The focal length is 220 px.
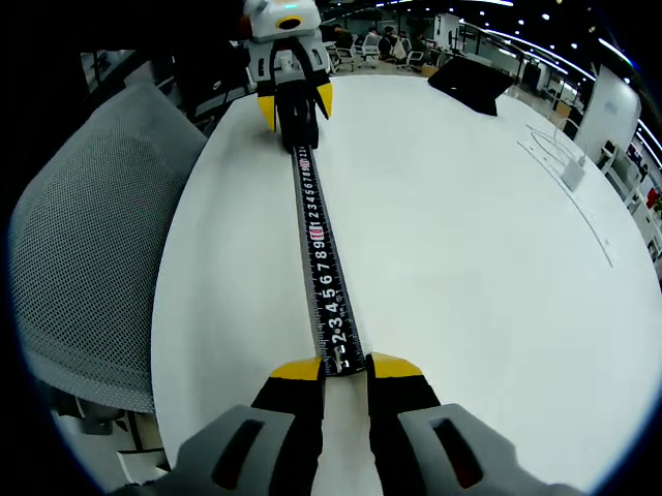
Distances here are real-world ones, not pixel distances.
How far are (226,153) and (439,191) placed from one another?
0.971 ft

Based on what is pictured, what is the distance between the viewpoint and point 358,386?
4.58 inches

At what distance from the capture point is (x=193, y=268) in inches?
6.68

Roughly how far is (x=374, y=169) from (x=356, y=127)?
11.2cm

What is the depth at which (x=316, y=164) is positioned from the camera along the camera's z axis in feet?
0.77

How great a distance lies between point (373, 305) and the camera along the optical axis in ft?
0.48

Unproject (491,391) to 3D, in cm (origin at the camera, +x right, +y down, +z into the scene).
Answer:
(10.7, 9.7, 10.4)

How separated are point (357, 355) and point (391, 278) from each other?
6.4 centimetres

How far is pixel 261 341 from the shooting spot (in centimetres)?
13.6

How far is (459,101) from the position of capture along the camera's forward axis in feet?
1.27

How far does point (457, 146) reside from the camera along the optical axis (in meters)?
0.26

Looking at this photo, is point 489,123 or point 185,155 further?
point 489,123

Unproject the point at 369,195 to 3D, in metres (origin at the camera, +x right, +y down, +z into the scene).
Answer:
(0.029, -0.055, 0.202)

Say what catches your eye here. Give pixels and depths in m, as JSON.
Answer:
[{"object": "blade", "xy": [321, 258], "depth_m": 0.153}]

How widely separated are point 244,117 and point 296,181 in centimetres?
29.7

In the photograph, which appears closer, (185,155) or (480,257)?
(480,257)

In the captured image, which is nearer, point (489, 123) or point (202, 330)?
point (202, 330)

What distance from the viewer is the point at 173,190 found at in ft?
0.80
